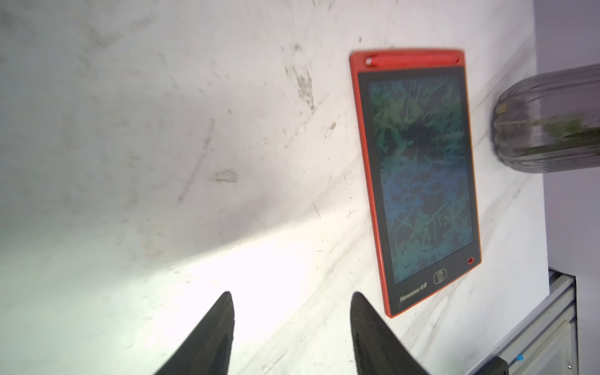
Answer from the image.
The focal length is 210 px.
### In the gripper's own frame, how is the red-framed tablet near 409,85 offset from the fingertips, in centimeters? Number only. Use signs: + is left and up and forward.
[-10.6, 7.7, 15.2]

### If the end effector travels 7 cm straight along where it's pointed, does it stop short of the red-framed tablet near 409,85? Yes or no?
Yes.

